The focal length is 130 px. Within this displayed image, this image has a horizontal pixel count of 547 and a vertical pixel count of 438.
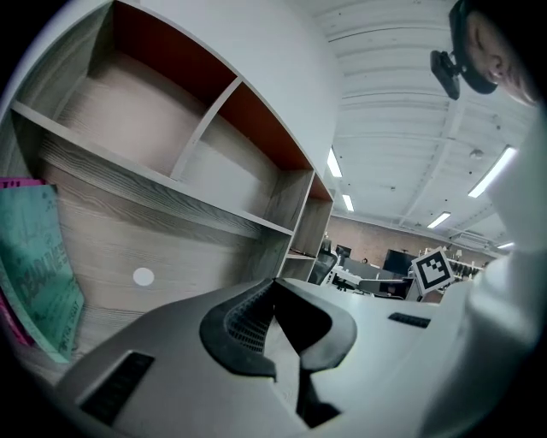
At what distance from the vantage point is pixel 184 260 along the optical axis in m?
0.278

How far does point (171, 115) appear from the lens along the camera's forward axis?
18.7 cm

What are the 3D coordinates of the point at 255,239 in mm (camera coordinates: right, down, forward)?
(-55, 80, 435)

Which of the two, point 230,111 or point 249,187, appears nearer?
point 230,111

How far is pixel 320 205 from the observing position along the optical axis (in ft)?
1.963

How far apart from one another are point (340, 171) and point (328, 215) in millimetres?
2099

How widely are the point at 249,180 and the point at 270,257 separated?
24.0 cm

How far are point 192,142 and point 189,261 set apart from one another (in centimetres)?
27.9

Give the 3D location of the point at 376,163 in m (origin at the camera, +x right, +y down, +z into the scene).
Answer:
(2.099, -1.065, 2.065)

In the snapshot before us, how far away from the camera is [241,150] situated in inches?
13.14

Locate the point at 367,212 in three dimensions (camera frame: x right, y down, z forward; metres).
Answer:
(3.729, -0.162, 4.336)

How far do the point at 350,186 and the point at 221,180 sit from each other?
3.928 meters

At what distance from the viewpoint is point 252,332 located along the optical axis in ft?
0.236

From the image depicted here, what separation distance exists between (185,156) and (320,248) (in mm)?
1570

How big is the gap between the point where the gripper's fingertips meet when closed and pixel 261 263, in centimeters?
30.2

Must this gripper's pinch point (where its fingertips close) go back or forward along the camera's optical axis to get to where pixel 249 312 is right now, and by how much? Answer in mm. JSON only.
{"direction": "back", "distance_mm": 36}

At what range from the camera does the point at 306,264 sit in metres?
0.552

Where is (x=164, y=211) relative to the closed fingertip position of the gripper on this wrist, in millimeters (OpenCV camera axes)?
(-232, -64, 114)

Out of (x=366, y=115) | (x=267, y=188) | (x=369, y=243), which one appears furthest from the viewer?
(x=369, y=243)

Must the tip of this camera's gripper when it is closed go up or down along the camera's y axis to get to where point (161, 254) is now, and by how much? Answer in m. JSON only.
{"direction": "down", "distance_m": 0.033}

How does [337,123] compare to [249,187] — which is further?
[337,123]

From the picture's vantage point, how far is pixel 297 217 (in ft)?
1.190

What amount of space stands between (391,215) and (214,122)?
18.284ft

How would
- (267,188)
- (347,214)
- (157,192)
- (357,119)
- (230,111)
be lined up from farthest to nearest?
(347,214)
(357,119)
(267,188)
(230,111)
(157,192)

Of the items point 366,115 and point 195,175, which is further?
point 366,115

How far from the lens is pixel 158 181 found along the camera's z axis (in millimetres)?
123

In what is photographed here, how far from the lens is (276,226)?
11.82 inches
